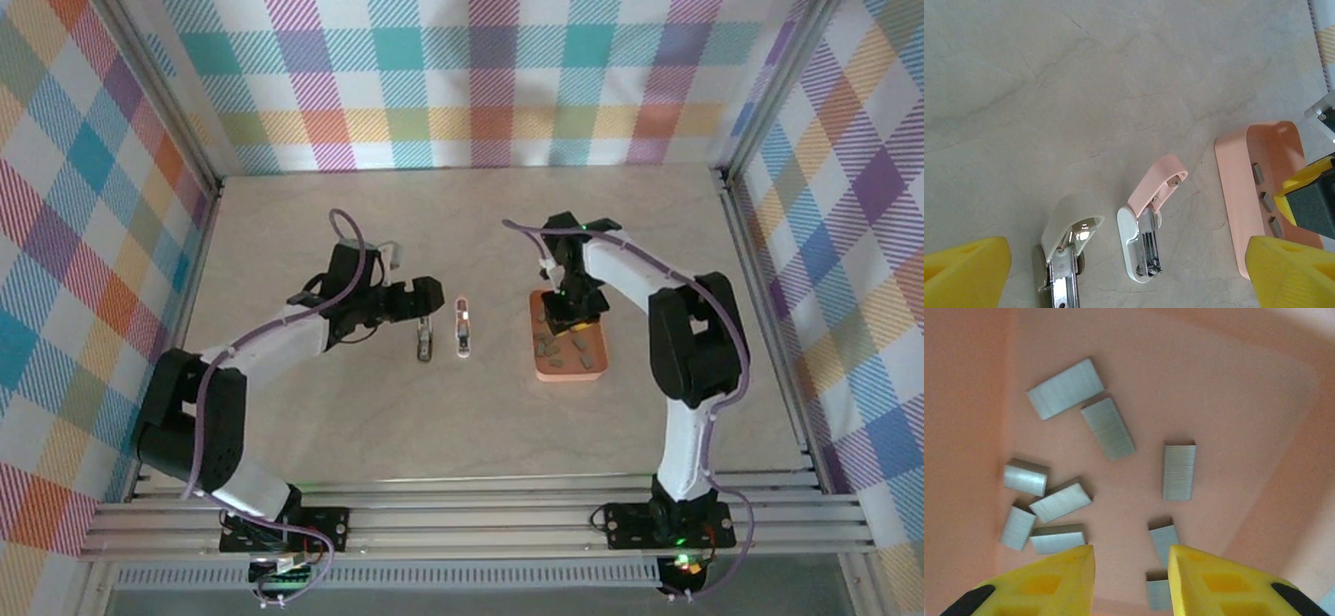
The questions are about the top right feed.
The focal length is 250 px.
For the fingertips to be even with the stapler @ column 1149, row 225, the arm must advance 3.4 in.
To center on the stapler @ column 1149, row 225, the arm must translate right.
